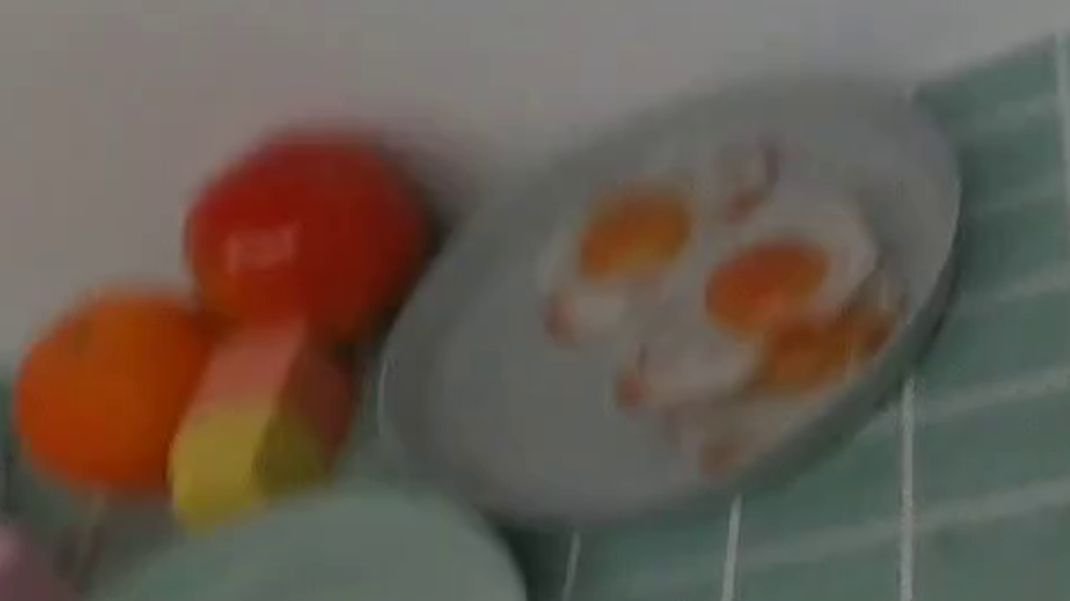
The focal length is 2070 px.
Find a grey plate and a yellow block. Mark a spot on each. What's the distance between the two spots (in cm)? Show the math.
Grey plate: pixel (506, 426), depth ≈ 61.6 cm
Yellow block: pixel (243, 455), depth ≈ 61.6 cm
Difference in the image plane ≈ 7.9 cm
Depth difference = 61.6 - 61.6 = 0.0 cm
Distance = √(difference in the image plane² + depth difference²) = √(7.9² + 0.0²) = 7.9 cm
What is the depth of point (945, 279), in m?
0.556
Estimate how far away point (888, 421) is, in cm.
55.0
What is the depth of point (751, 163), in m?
0.640
